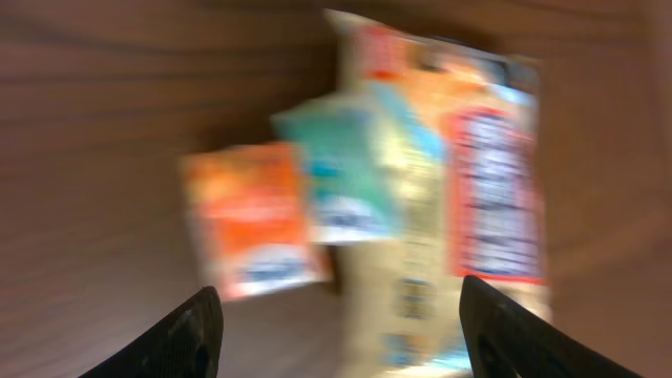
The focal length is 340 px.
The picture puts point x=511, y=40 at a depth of 250 mm.
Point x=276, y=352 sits 202 mm from the camera.
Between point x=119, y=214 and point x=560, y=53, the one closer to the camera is point x=119, y=214.
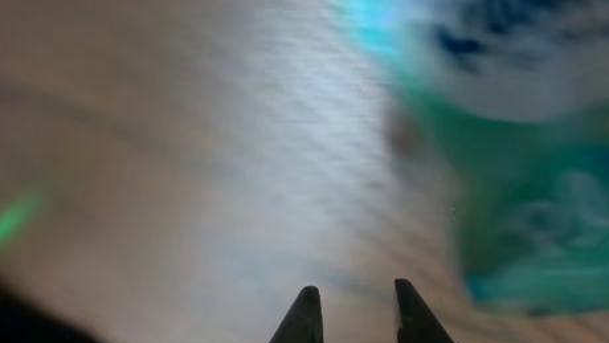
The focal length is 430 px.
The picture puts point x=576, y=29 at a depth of 71 mm.
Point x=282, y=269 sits 156 mm from the camera.
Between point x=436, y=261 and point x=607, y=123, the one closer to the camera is point x=607, y=123.
